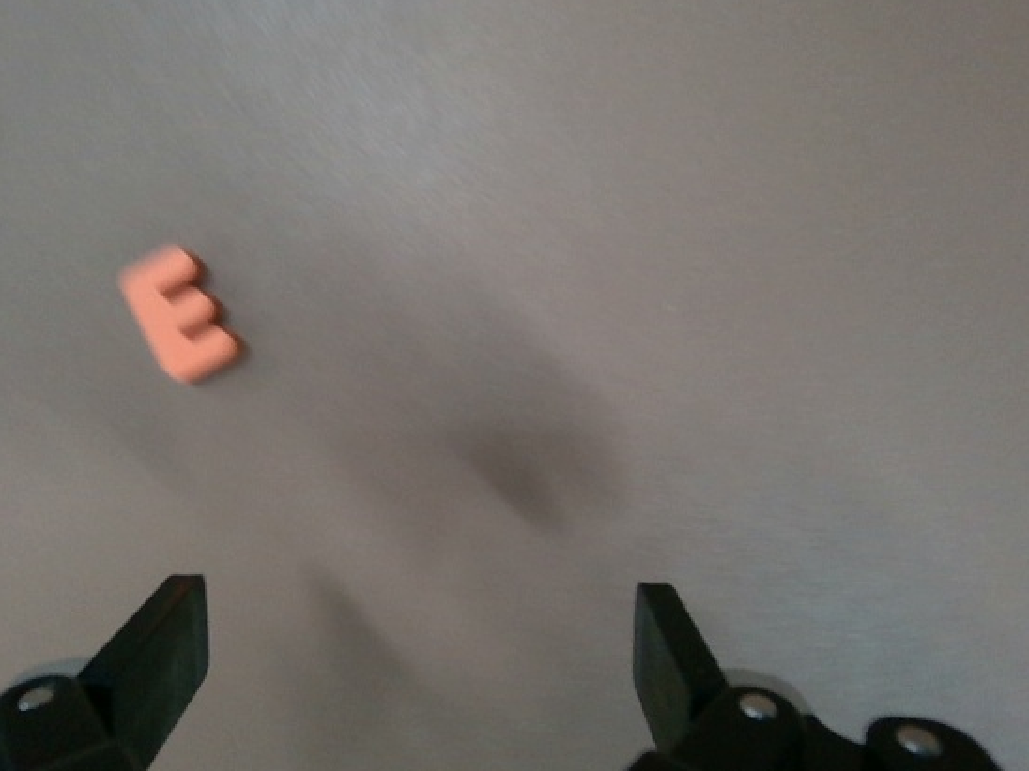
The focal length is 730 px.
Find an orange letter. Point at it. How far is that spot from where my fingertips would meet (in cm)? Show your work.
Where the fingertips would meet: at (422, 616), depth ≈ 16.4 cm
Orange letter: at (177, 316), depth ≈ 18.9 cm
Ahead = object depth - fingertip depth = 18.9 - 16.4 = 2.5 cm
Right of the fingertips ≈ -6.5 cm
Down from the fingertips ≈ -6.9 cm
Straight-line distance = √(ahead² + right² + down²) = √(2.5² + (-6.5)² + (-6.9)²) = 9.8 cm
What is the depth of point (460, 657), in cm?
19.5
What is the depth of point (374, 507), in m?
0.20
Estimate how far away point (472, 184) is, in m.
0.19
